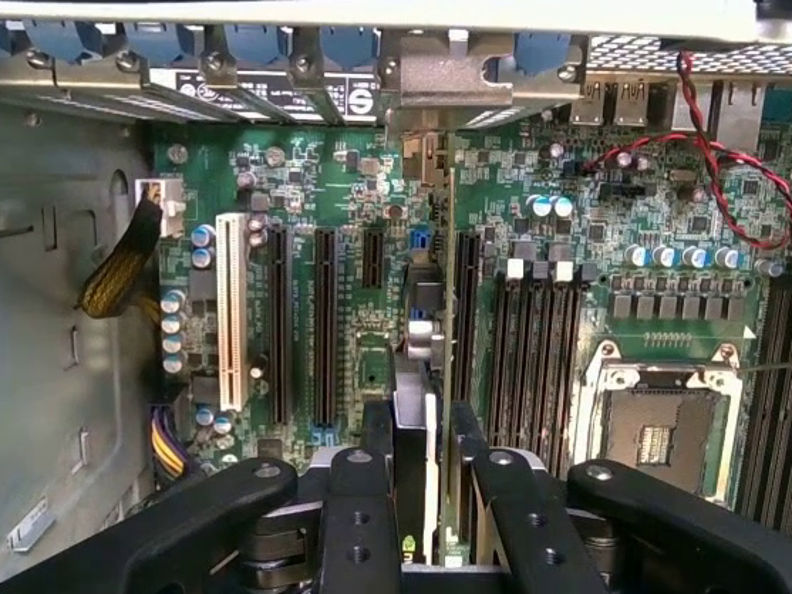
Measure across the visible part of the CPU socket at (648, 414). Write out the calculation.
Actual span ≈ 7.9 cm
Edge pixels: (576, 406), (737, 425)
Span in pixels = √((737 − 576)² + (425 − 406)²) = 162 px
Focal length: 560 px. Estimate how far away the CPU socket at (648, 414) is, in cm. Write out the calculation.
Depth = focal length × actual span ÷ span in pixels = 560 × 7.9 ÷ 162 = 27.3 cm
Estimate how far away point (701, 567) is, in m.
0.08
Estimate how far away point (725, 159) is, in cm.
23.6
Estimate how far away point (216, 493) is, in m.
0.10
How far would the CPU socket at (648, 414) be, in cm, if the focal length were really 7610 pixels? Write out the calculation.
Depth = focal length × actual span ÷ span in pixels = 7610 × 7.9 ÷ 162 = 371.1 cm
